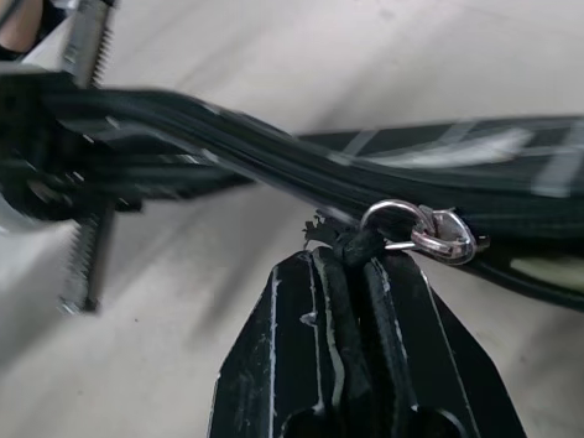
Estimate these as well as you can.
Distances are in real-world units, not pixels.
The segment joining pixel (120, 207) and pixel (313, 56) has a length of 14 centimeters.
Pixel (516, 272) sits 9 centimeters from the camera.
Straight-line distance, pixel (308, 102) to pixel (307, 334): 19 centimeters.
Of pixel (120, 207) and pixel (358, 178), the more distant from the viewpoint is pixel (120, 207).
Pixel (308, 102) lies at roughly 24 centimeters from the camera.
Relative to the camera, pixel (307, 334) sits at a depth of 7 centimeters.
